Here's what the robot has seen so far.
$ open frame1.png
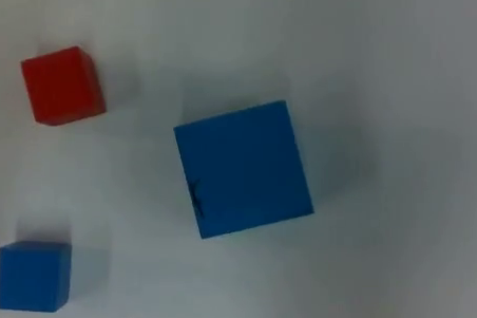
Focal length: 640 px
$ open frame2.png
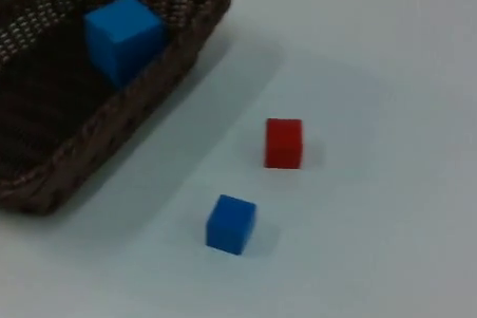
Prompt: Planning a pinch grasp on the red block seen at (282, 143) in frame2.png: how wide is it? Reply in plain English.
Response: I'd say 29 mm.

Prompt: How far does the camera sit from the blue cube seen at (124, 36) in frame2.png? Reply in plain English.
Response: Estimated at 535 mm.

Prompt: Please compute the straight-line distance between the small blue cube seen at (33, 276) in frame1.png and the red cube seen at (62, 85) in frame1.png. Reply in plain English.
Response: About 89 mm.

